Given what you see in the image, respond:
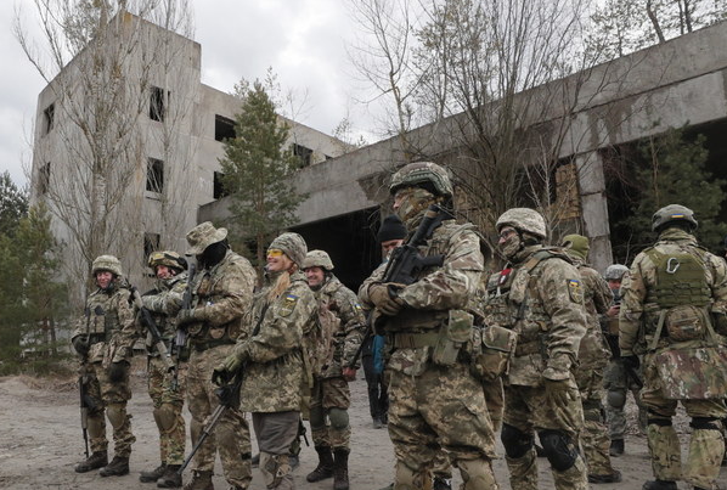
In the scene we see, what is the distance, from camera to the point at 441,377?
2.80m

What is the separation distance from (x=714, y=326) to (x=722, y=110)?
9153 millimetres

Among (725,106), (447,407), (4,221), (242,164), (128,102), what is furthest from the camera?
(4,221)

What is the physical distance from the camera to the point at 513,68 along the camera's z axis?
10.3 m

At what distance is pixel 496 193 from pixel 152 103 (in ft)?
42.1

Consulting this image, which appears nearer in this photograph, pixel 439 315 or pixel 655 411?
pixel 439 315

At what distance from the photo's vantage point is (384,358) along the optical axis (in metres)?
3.07

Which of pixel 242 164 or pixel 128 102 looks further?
pixel 242 164

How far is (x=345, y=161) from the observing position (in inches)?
697

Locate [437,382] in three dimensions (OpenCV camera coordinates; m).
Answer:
(0.36, 0.69, 2.79)

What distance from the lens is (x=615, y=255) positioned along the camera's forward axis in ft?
50.7

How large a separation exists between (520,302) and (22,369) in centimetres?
1508

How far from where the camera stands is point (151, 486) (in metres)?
4.79

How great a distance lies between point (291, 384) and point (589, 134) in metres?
10.8

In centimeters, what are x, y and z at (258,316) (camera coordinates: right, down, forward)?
(-72, 49, 374)

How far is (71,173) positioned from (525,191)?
11.8 metres

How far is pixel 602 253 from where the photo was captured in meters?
13.0

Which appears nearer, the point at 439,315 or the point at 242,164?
the point at 439,315

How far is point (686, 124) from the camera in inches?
481

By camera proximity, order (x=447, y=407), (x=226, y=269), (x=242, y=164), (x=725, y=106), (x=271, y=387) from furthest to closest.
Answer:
(x=242, y=164), (x=725, y=106), (x=226, y=269), (x=271, y=387), (x=447, y=407)

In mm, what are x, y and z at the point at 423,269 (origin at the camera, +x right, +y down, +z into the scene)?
(309, 133, 2998)

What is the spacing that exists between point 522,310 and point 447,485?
5.15 feet

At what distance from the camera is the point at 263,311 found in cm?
371
